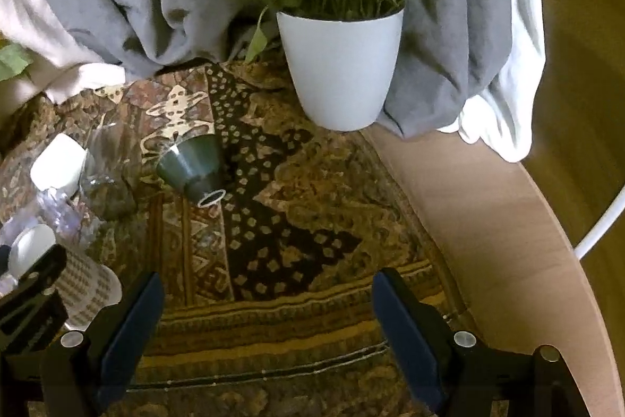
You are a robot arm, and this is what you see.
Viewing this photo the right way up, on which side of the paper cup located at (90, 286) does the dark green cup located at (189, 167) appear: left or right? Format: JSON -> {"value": "right"}
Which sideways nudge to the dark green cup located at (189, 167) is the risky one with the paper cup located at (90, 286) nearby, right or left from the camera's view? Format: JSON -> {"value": "left"}
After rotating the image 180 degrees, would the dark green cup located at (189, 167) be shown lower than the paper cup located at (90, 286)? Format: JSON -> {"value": "yes"}
